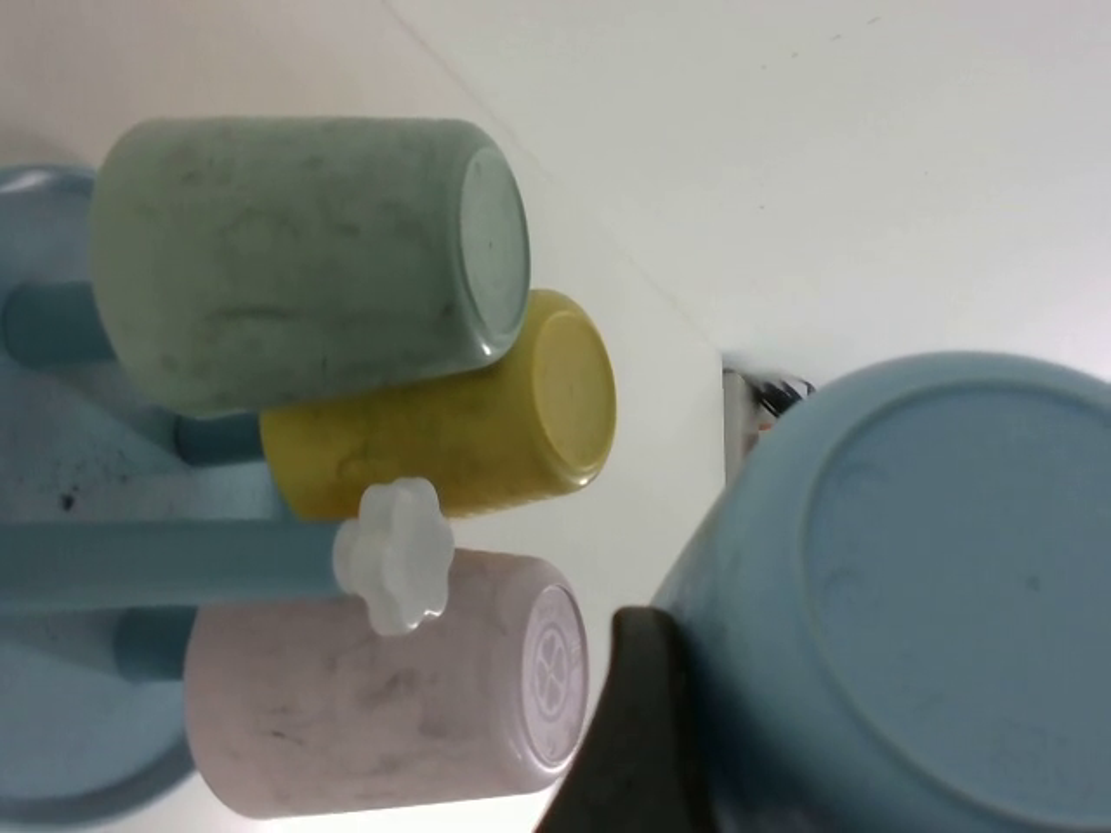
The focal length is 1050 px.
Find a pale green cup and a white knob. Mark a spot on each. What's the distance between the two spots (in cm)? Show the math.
Pale green cup: pixel (297, 261), depth ≈ 22.8 cm
White knob: pixel (394, 557), depth ≈ 20.7 cm
Gap in the image plane ≈ 6.7 cm
Depth gap = 22.8 - 20.7 = 2.1 cm
Total distance = √(gap in the image plane² + depth gap²) = √(6.7² + 2.1²) = 7.0 cm
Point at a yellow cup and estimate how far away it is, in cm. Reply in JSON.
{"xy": [441, 427], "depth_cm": 27.6}
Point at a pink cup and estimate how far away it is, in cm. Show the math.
Location: (384, 693)
Opposite edges: (186, 706), (587, 661)
Span in pixels = √((587 - 186)² + (706 - 661)²) = 404 px
Actual span ≈ 10.5 cm
Depth = focal length × actual span / span in pixels = 1050 × 10.5 / 404 = 27.3 cm
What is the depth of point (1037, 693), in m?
0.10
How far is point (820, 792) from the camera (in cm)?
10.1
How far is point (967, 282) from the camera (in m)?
0.82
